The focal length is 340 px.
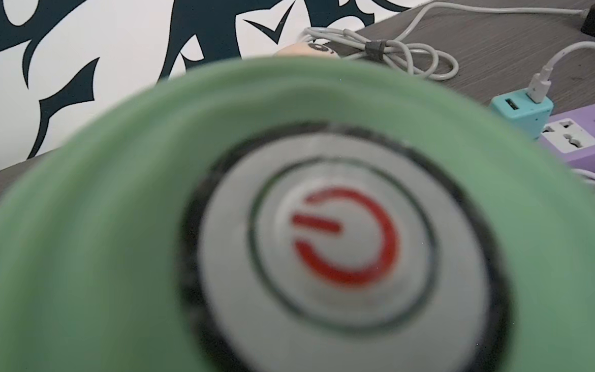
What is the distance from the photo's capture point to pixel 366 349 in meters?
0.096

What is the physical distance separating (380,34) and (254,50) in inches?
7.92

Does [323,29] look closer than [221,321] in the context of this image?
No

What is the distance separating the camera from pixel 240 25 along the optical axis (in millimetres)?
486

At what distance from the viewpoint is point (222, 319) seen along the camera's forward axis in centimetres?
9.8

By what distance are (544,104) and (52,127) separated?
0.567 m

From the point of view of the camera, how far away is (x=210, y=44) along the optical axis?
48.4cm

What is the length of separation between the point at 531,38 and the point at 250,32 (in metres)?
0.394

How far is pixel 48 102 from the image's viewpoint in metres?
0.434

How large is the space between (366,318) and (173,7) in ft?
1.516

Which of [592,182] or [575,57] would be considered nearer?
[592,182]

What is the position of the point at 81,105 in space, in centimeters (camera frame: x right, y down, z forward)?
(-30.0, -10.5, 45.5)

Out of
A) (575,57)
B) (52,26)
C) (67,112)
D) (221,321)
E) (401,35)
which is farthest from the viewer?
(401,35)

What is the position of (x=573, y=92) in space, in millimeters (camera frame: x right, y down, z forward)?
(308, -99, 379)

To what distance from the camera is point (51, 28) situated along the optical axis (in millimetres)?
386

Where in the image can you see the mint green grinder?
[267,298]

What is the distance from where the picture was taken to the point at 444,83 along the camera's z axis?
1.378 feet

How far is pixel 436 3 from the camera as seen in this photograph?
53.5 cm
